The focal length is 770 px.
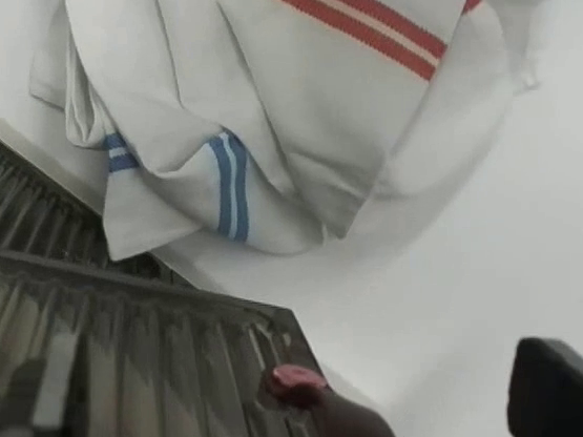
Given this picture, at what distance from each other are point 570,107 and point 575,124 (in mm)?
13

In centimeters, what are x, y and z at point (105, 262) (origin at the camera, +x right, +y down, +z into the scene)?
(-12.0, 2.8, 48.7)

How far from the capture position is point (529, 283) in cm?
65.9

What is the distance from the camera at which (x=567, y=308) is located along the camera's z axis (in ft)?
2.199

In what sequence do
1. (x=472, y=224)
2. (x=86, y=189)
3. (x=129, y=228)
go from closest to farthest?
(x=129, y=228), (x=86, y=189), (x=472, y=224)

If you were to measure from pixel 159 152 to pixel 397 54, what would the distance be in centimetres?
15.3

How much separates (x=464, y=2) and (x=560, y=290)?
10.81 inches

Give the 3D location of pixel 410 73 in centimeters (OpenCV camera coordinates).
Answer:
(6.8, -8.6, 48.7)

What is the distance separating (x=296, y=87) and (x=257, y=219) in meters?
0.105

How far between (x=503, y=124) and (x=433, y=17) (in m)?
0.159

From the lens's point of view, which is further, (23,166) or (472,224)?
(472,224)

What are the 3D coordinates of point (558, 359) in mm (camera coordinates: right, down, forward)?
(49, 27, 155)

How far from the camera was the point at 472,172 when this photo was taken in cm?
62.6

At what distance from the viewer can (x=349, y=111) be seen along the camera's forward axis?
0.490 meters

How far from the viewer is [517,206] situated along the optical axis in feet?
2.097

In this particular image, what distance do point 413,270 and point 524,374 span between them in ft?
1.566

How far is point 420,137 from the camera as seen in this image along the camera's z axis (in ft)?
1.679

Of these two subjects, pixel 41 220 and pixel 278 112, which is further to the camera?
pixel 278 112

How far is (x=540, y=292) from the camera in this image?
662 mm

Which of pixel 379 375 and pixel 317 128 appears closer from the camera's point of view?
pixel 317 128

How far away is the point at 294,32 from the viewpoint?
499 mm

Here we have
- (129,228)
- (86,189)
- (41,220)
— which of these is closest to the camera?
(41,220)

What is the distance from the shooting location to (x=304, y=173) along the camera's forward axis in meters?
0.523
